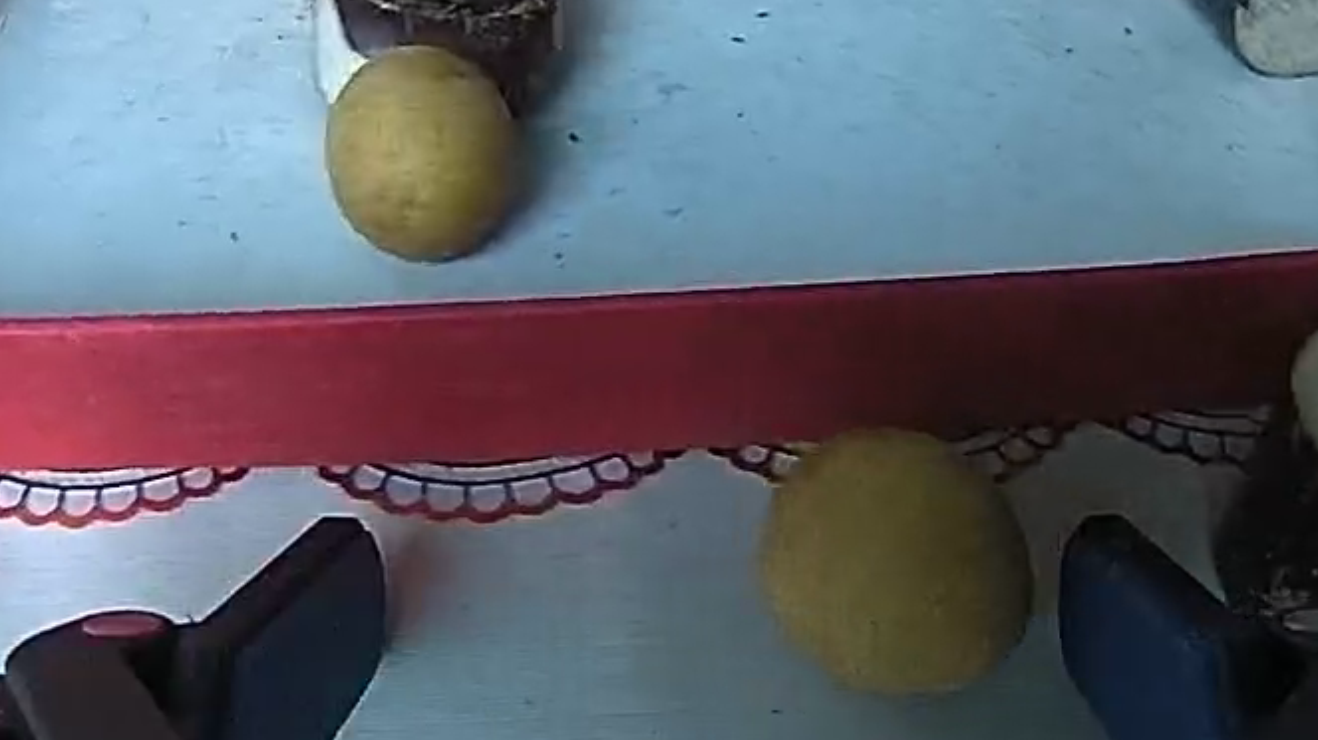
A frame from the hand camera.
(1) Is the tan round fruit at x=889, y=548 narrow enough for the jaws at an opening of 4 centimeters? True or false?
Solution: True
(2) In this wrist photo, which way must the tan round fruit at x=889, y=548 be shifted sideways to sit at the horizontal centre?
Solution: Left
